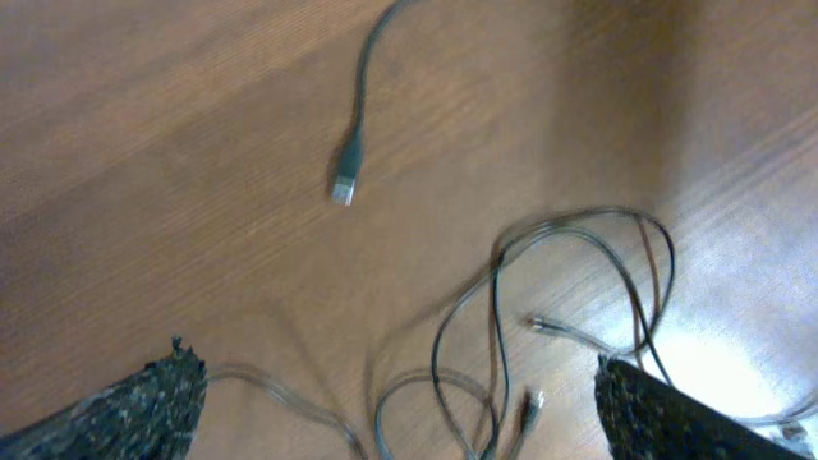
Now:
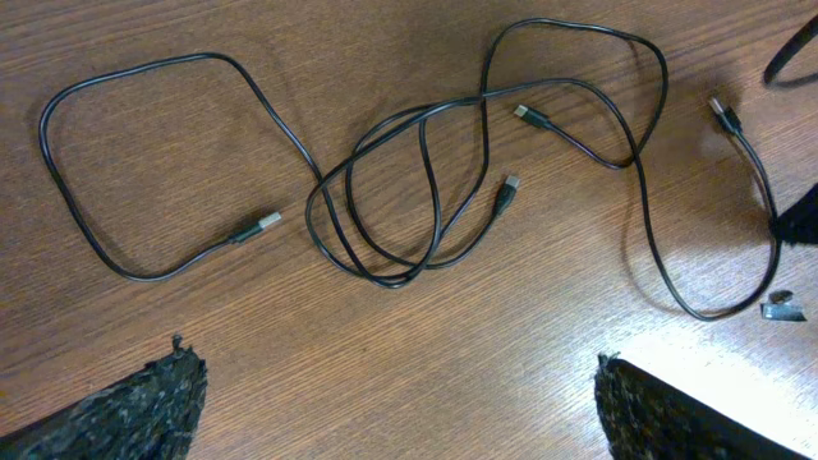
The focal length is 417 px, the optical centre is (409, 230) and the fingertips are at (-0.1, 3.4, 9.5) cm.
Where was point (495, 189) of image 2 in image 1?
[520, 409]
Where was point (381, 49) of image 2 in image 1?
[389, 288]
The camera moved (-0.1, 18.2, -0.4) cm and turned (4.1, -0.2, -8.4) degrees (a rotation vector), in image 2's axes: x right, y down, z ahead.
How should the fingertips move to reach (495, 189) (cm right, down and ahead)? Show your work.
Match in image 1: (520, 409)
Lens distortion: small
Corrected for the turn = (520, 409) rotated by (-4.1, 0.2, 8.4) degrees = (495, 461)
Disparity in y = 461 - 189 = 272 px
Pixels from centre = 461 - 230 = 231 px
Depth = (focal length * move down - pixels from centre * move ahead) / disparity = (417 * 18.2 - 231 * (-0.4)) / 272 = (7589.4 - (-92.4)) / 272 = 7681.8 / 272 = 28.2 cm
Right of the camera = (x - centre x) * depth / focal length = (495 - 409) * 28.2 / 417 = 5.8 cm
Down from the camera = (y - centre y) * depth / focal length = (189 - 230) * 28.2 / 417 = -2.8 cm
Offset = (right, down, depth) - fingertips = (5.8, -2.8, 28.2) - (-0.1, 3.4, 9.5) = (5.9, -6.2, 18.7) cm
Is that point where the fingertips would close? no
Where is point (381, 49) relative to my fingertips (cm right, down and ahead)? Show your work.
Match in image 1: (389, 288)
Lens distortion: small
Corrected for the turn = (389, 288) rotated by (-4.1, 0.2, 8.4) degrees = (380, 315)
Disparity in y = 315 - 49 = 266 px
Pixels from centre = 315 - 230 = 85 px
Depth = (focal length * move down - pixels from centre * move ahead) / disparity = (417 * 18.2 - 85 * (-0.4)) / 266 = (7589.4 - (-34)) / 266 = 7623.4 / 266 = 28.7 cm
Right of the camera: about -2.0 cm
Down from the camera: about -12.6 cm
Offset = (right, down, depth) - fingertips = (-2.0, -12.6, 28.7) - (-0.1, 3.4, 9.5) = (-1.9, -16.0, 19.2) cm
Is that point where the fingertips would close? no
